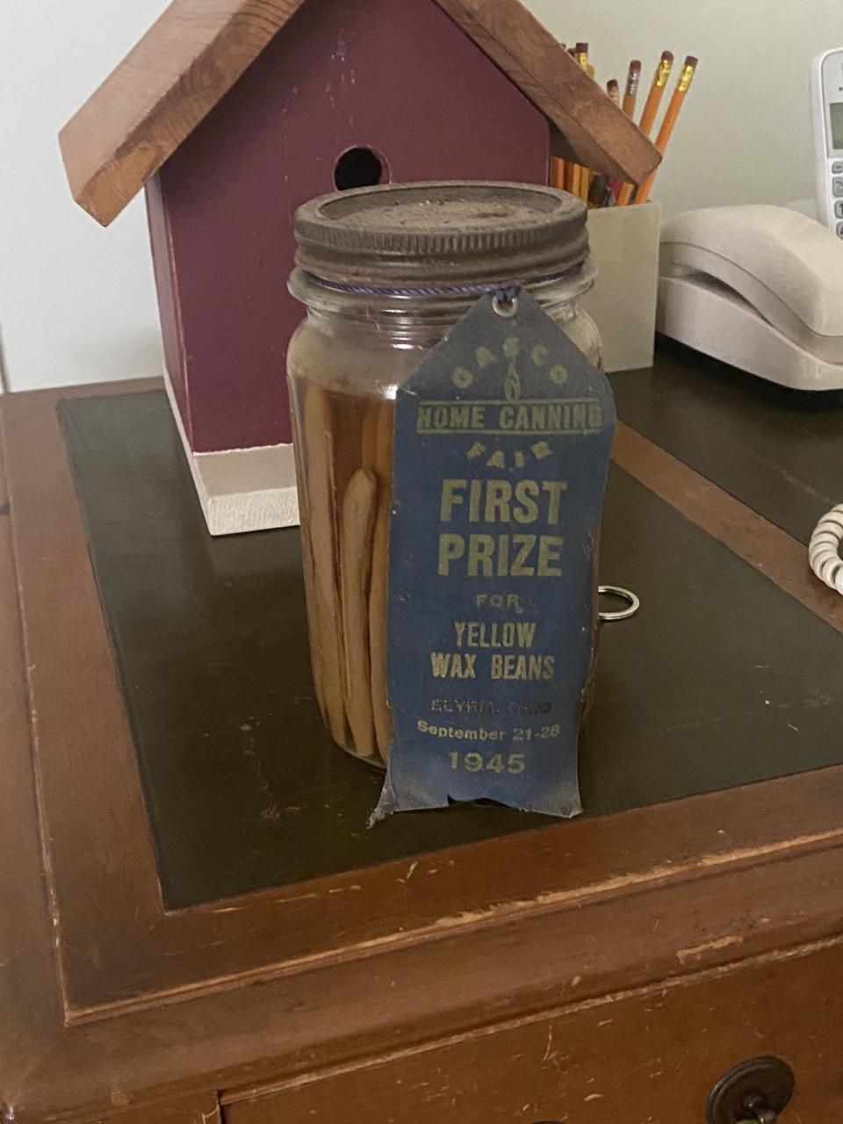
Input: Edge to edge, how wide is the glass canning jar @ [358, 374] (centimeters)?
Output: about 8.9 centimetres
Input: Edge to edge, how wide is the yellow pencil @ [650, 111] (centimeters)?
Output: about 0.6 centimetres
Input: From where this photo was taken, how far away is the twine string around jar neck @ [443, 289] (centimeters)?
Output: about 45.4 centimetres
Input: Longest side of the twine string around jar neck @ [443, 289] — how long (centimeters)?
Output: about 7.2 centimetres
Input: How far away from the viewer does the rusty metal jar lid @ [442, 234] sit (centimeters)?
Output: about 44.6 centimetres
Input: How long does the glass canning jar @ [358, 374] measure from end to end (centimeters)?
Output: about 16.2 centimetres
